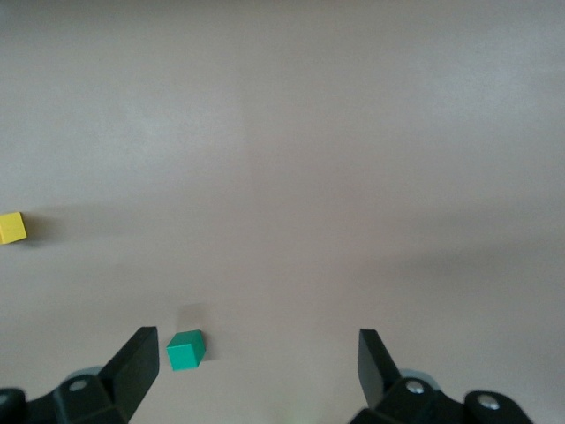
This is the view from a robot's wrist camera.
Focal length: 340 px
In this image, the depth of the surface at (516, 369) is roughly 62.0cm.
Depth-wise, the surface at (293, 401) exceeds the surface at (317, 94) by 9.6cm.
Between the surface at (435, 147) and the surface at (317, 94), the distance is 21.6cm.
